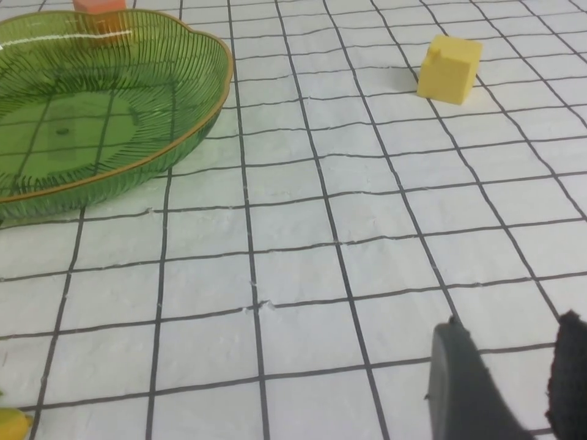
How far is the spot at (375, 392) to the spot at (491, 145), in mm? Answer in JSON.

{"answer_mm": 207}

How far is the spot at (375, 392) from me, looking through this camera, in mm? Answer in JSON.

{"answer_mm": 235}

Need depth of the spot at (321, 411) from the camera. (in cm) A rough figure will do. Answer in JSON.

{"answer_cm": 23}

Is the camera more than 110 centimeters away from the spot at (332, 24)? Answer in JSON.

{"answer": false}

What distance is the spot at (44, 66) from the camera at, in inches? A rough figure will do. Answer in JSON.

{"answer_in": 18}

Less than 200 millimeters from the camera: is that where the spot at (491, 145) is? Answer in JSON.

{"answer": false}

